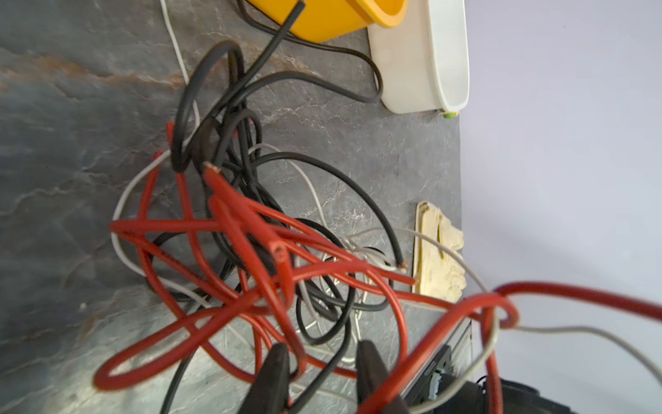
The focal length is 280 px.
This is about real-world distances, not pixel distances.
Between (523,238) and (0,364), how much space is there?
0.727 metres

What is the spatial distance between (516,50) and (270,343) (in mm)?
735

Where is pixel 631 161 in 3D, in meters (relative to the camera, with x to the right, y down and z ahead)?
(0.533, -0.077, 0.523)

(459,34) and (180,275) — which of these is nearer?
(180,275)

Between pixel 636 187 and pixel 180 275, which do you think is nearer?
pixel 180 275

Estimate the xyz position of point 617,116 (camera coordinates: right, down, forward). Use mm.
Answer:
(520, -154, 531)

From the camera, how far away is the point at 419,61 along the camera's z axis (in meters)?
0.251

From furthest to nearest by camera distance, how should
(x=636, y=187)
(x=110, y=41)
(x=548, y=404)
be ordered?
1. (x=636, y=187)
2. (x=548, y=404)
3. (x=110, y=41)

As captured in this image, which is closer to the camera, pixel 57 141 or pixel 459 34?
pixel 57 141

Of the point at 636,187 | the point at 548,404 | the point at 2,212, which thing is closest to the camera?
the point at 2,212

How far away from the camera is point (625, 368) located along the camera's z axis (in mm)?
541

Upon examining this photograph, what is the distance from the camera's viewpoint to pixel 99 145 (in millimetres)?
103

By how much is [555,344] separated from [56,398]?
769 millimetres

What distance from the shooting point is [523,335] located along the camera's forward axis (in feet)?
2.055

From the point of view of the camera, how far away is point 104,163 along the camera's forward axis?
105 millimetres

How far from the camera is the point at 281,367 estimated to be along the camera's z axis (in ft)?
0.263

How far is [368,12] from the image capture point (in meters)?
0.148

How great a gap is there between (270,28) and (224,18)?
0.104ft

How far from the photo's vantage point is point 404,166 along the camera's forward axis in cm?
35.8

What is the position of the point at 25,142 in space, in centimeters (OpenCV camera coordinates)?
(-10.2, -2.0, 8.7)

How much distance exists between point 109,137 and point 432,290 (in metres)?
0.418

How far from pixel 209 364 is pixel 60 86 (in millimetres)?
129

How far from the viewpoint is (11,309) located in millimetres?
85
